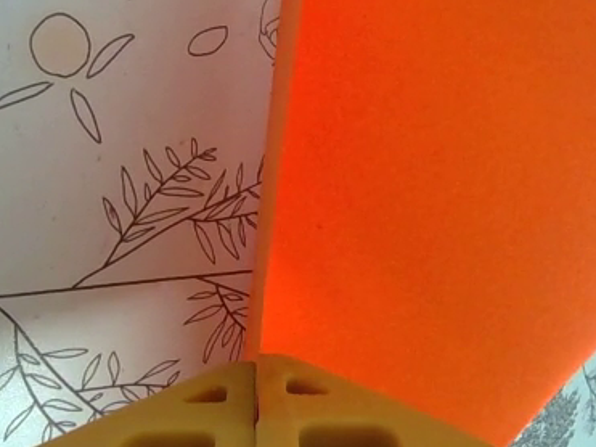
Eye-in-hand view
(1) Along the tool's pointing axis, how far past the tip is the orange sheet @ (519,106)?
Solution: Roughly 3.5 cm ahead of the tips.
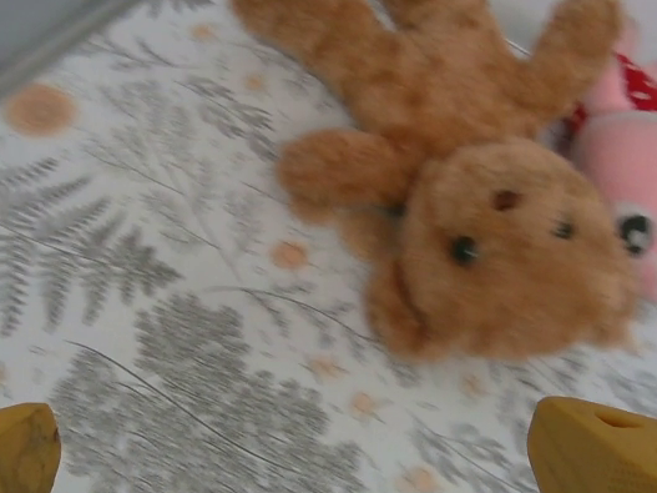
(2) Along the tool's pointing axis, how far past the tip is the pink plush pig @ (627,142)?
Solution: Roughly 24.6 cm ahead of the tips.
